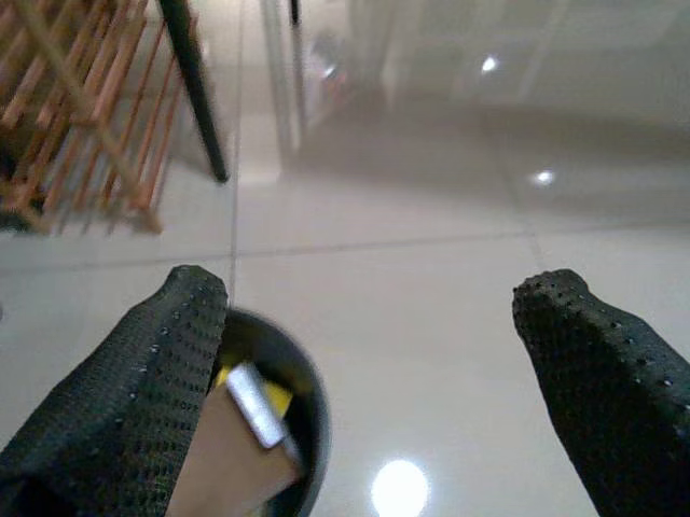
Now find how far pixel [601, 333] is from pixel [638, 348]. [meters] Best guess: 0.006 meters.
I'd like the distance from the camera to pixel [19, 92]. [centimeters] That's 56.3 centimeters.
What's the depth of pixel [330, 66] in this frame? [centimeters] The depth is 101.3 centimeters.
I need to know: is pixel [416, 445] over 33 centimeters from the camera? yes
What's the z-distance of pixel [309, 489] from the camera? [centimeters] The depth is 36.0 centimeters.
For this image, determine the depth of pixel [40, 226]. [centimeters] About 74.5 centimeters from the camera.
